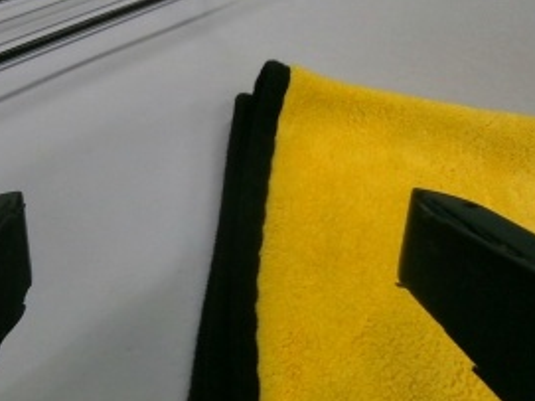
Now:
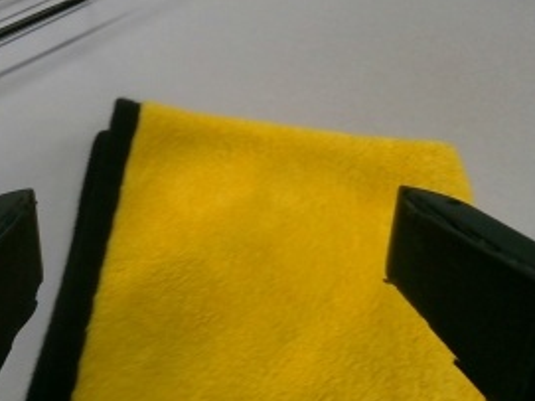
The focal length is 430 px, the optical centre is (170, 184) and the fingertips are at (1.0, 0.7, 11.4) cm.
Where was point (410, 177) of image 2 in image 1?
[534, 148]
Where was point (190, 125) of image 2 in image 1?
[330, 89]
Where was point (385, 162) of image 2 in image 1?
[511, 134]
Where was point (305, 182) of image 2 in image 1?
[434, 148]
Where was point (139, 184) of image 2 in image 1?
[288, 137]
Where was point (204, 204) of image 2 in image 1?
[344, 159]
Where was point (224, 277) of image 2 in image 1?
[373, 221]
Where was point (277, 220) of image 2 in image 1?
[412, 178]
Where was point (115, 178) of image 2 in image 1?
[271, 129]
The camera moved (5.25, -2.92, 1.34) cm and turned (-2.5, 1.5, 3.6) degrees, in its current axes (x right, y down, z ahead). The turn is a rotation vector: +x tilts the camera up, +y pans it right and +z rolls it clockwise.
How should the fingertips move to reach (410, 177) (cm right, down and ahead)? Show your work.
In image 1: (534, 148)
Lens distortion: small
Without the rotation = (534, 148) rotated by (2.5, -1.5, -3.6) degrees = (514, 108)
Shift in x = 514 - 410 = 104 px
Pixels from centre = 514 - 170 = 344 px
Depth = (focal length * move right - pixels from centre * move ahead) / shift = (430 * 5.25 - 344 * 1.34) / 104 = (2257.5 - 460.96) / 104 = 1796.54 / 104 = 17.3 cm
Right of the camera = (x - centre x) * depth / focal length = (410 - 170) * 17.3 / 430 = 9.7 cm
Down from the camera = (y - centre y) * depth / focal length = (177 - 184) * 17.3 / 430 = -0.3 cm
From the fingertips = (right, down, depth) - fingertips = (9.7, -0.3, 17.3) - (1.0, 0.7, 11.4) = (8.7, -1.0, 5.9) cm
Would closing now pinch that exact spot? no
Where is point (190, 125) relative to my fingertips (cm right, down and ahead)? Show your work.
In image 1: (330, 89)
Lens distortion: small
Without the rotation = (330, 89) rotated by (2.5, -1.5, -3.6) degrees = (312, 61)
Shift in x = 312 - 190 = 122 px
Pixels from centre = 312 - 170 = 142 px
Depth = (focal length * move right - pixels from centre * move ahead) / shift = (430 * 5.25 - 142 * 1.34) / 122 = (2257.5 - 190.28) / 122 = 2067.22 / 122 = 16.9 cm
Right of the camera = (x - centre x) * depth / focal length = (190 - 170) * 16.9 / 430 = 0.8 cm
Down from the camera = (y - centre y) * depth / focal length = (125 - 184) * 16.9 / 430 = -2.3 cm
From the fingertips = (right, down, depth) - fingertips = (0.8, -2.3, 16.9) - (1.0, 0.7, 11.4) = (-0.2, -3.0, 5.5) cm
Would closing now pinch that exact spot? no
